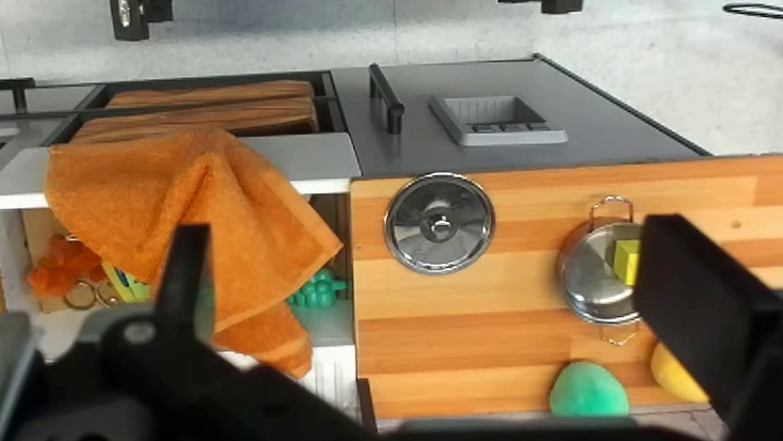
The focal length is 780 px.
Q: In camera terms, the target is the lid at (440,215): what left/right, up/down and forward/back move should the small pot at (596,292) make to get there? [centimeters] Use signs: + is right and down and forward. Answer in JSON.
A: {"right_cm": -15.5, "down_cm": -7.5, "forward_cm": -2.6}
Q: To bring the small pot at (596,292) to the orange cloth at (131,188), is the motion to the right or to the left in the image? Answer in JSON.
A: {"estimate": "left"}
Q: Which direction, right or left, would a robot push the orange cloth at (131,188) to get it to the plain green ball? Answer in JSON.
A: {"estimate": "right"}
